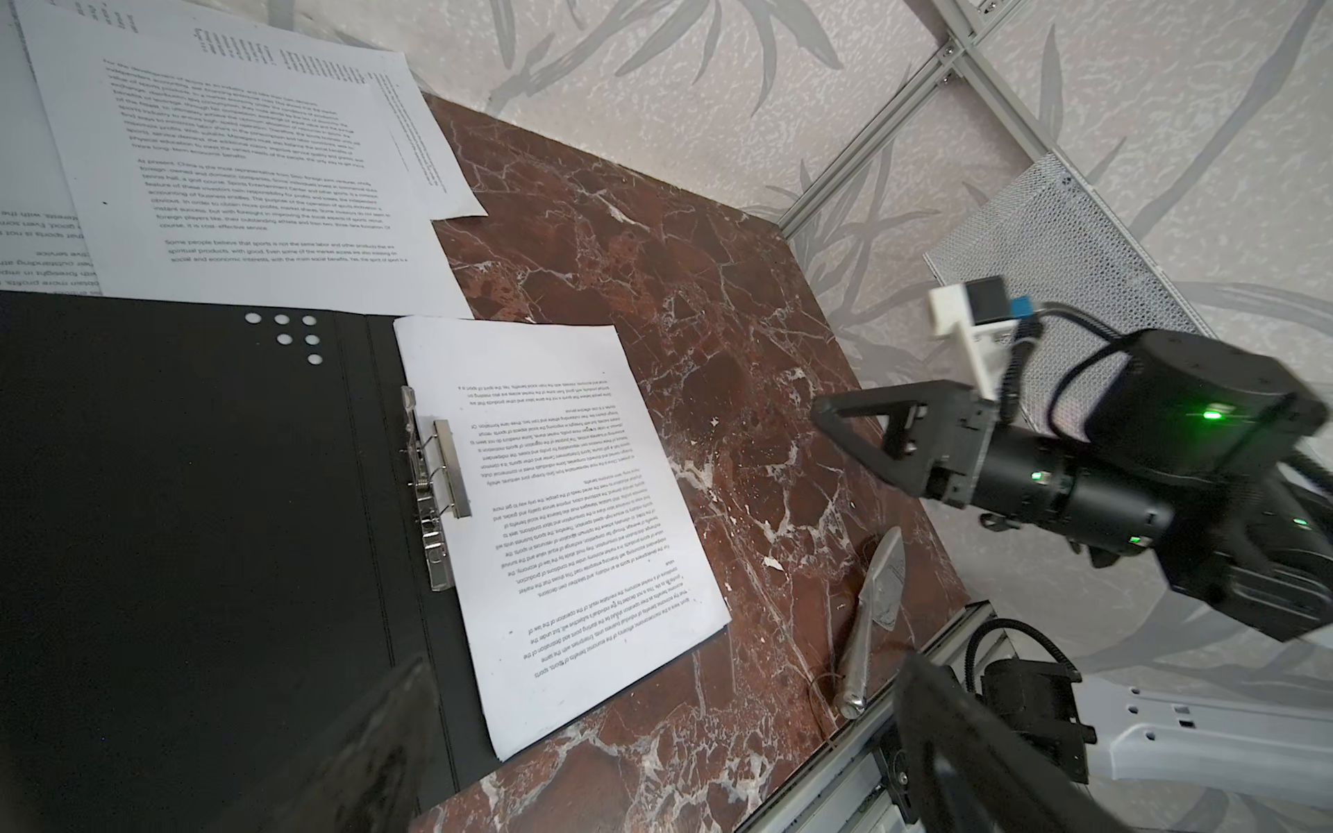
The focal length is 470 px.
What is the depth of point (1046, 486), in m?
0.283
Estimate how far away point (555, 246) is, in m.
0.515
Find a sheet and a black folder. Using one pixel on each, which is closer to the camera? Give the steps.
Sheet: at (590, 594), depth ≈ 35.8 cm
Black folder: at (215, 579), depth ≈ 24.2 cm
Comparison: 24.2 < 35.8
Closer to the camera: black folder
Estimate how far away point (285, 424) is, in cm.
29.0
